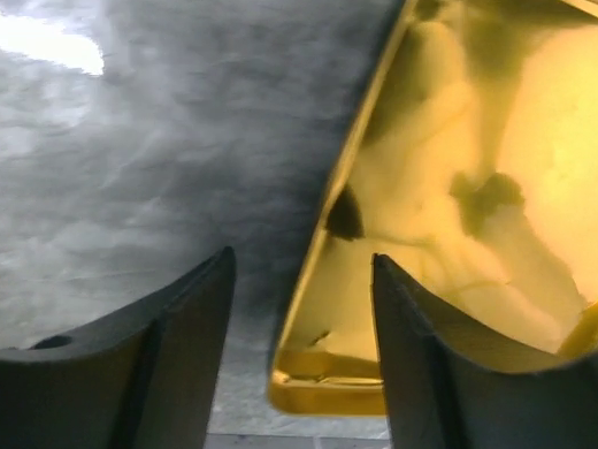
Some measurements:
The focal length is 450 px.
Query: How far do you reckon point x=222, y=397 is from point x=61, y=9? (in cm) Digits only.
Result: 14.9
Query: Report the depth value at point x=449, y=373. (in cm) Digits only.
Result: 6.2
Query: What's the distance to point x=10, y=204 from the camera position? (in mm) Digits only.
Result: 130
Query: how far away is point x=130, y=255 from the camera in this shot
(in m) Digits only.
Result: 0.146
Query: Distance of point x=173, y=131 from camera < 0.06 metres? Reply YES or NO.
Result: NO.
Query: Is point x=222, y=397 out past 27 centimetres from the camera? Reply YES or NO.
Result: NO.
